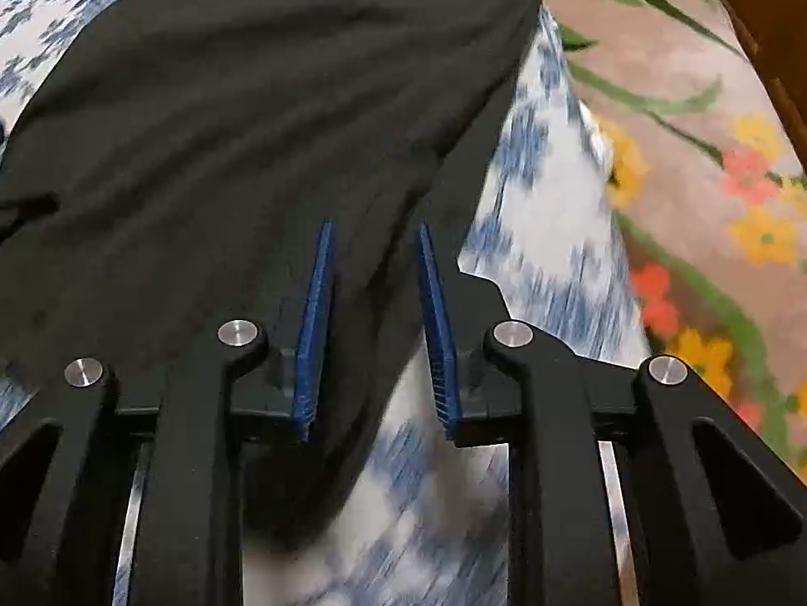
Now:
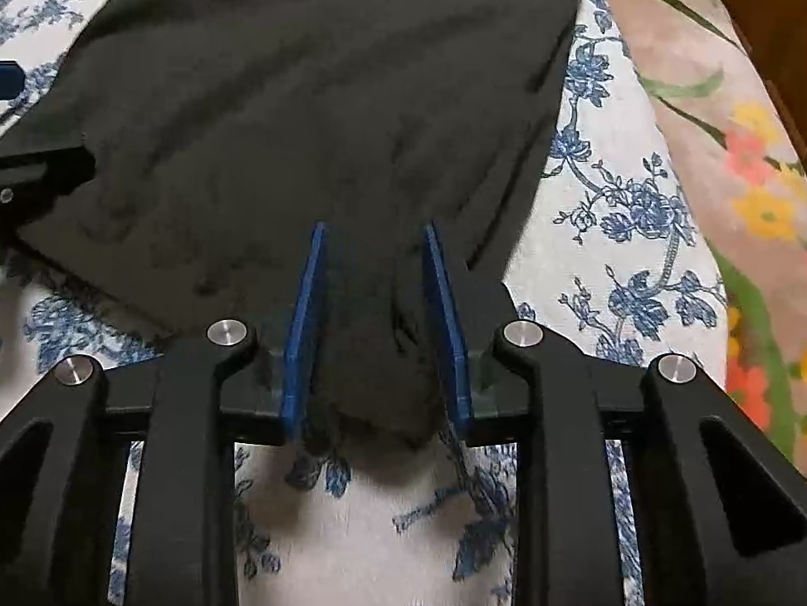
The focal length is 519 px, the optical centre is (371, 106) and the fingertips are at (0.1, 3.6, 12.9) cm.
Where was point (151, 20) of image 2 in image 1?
[99, 86]
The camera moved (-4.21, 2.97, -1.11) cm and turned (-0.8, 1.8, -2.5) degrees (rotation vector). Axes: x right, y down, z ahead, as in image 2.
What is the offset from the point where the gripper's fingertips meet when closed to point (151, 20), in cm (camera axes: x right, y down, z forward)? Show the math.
Match in image 1: (99, 86)
Lens distortion: too large to triangulate
Estimated depth ≈ 23.6 cm
Right of the camera ≈ -10.8 cm
Down from the camera ≈ -4.2 cm
Offset = (right, down, depth) − fingertips = (-10.8, -4.2, 23.6) − (0.1, 3.6, 12.9) = (-10.9, -7.8, 10.7) cm
If I closed now, would that point be between the fingertips? no
